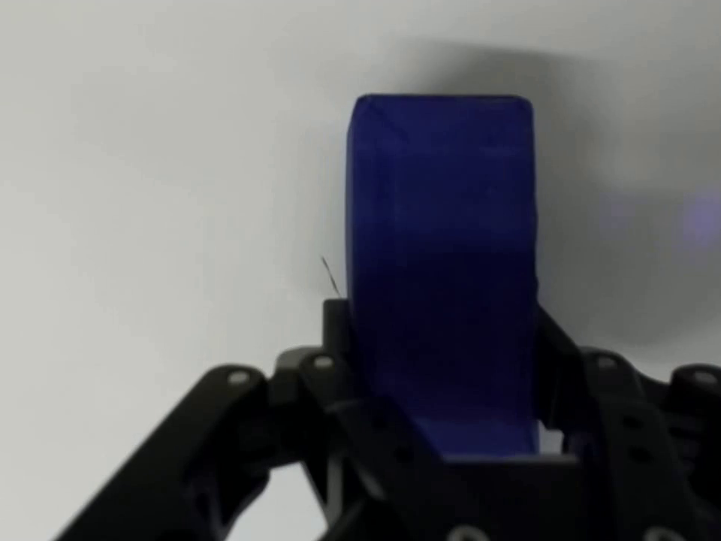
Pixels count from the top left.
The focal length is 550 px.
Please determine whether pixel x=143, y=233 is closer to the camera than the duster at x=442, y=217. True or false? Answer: false
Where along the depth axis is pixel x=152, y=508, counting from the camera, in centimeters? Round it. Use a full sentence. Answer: Relative to the camera, pixel x=152, y=508 sits at a depth of 8 cm.
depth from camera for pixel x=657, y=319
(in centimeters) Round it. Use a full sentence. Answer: The camera sees pixel x=657, y=319 at a depth of 20 cm.
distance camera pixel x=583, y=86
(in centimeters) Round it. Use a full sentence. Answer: Looking through the camera, pixel x=583, y=86 is about 18 cm away.
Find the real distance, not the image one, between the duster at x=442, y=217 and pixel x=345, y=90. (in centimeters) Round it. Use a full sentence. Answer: The distance separating the duster at x=442, y=217 and pixel x=345, y=90 is roughly 7 cm.
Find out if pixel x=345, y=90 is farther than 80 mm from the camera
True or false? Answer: true
